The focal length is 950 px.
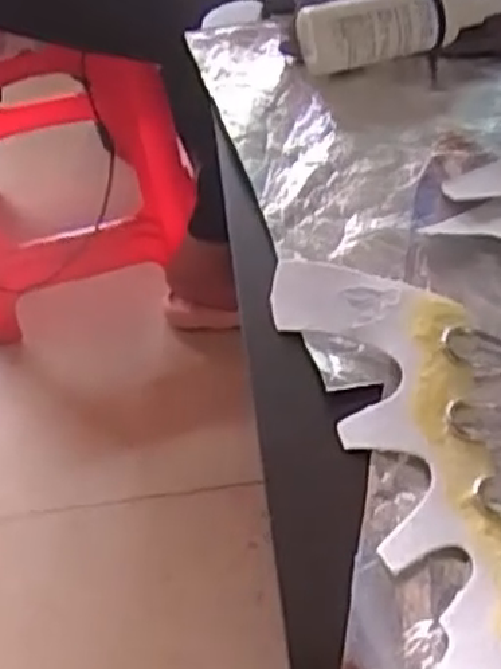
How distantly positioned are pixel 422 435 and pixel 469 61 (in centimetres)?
29.3

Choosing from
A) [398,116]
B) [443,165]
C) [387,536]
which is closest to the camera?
[387,536]

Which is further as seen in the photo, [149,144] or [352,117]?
[149,144]

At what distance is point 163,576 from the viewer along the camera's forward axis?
47.37 inches

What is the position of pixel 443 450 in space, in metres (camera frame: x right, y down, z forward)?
(0.075, 0.045, 0.361)

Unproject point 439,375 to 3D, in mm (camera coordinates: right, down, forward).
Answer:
(78, 17, 384)

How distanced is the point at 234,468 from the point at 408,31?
0.80 metres

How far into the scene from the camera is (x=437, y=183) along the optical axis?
473 millimetres

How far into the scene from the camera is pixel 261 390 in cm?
40.4

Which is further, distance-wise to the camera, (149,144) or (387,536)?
(149,144)

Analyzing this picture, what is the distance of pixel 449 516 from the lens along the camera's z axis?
34.0 cm

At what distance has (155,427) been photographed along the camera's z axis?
1306 mm

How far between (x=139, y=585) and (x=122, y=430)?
21.5 cm

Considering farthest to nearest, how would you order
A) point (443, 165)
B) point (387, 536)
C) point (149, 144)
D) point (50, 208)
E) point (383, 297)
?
1. point (50, 208)
2. point (149, 144)
3. point (443, 165)
4. point (383, 297)
5. point (387, 536)

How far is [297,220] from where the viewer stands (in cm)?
46.6

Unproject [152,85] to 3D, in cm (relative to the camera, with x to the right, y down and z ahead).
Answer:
(-12.9, -33.0, 125.7)

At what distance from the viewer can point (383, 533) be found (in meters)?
0.34

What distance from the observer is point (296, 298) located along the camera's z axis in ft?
1.38

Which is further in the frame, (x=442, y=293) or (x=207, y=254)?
(x=207, y=254)

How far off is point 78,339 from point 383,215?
3.325 feet

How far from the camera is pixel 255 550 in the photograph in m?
1.21

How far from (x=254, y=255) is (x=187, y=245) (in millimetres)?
950

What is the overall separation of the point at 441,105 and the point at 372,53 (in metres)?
0.05
